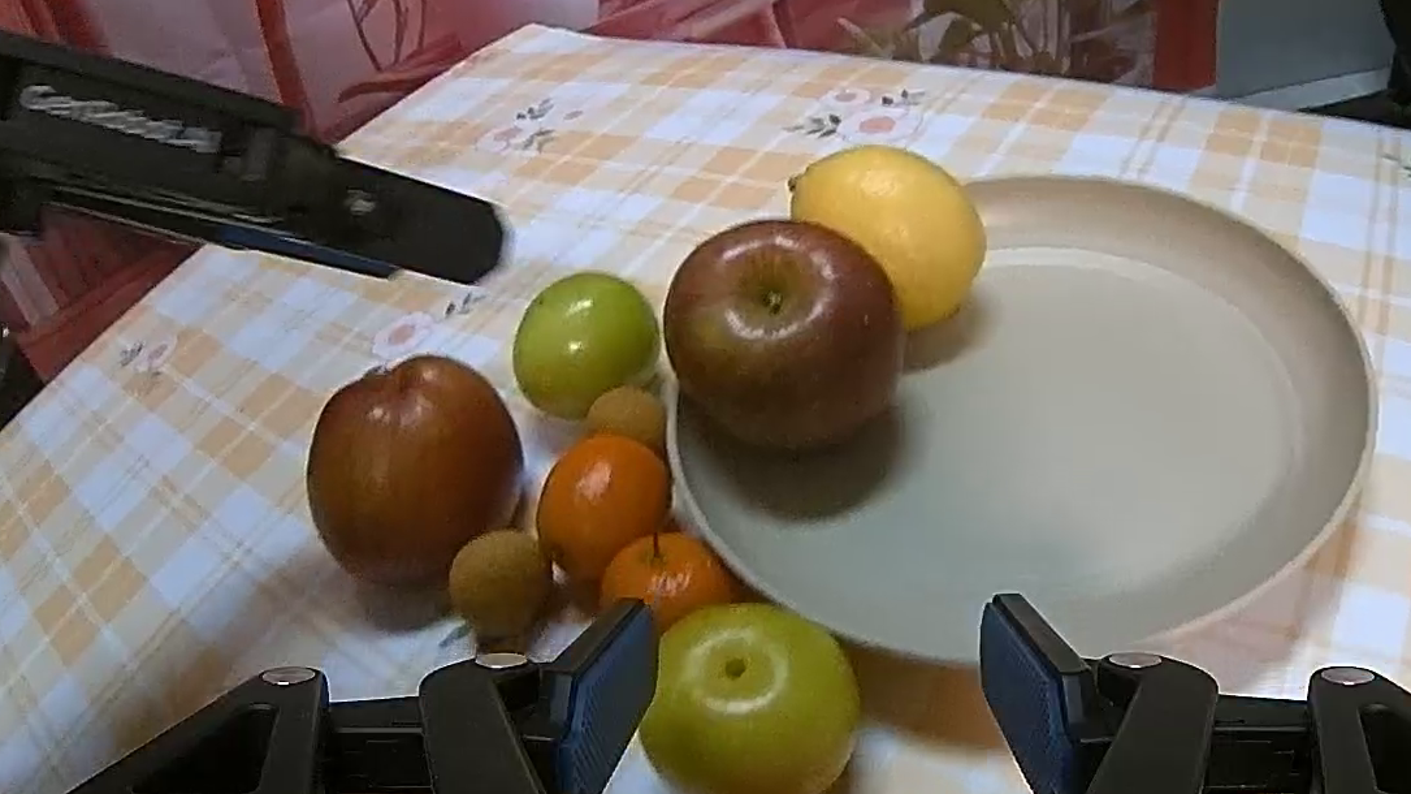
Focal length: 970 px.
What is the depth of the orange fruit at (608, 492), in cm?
26.1
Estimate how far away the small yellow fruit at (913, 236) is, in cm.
29.8
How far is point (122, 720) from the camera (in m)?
0.243
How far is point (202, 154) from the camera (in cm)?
13.3
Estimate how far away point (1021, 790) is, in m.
0.196
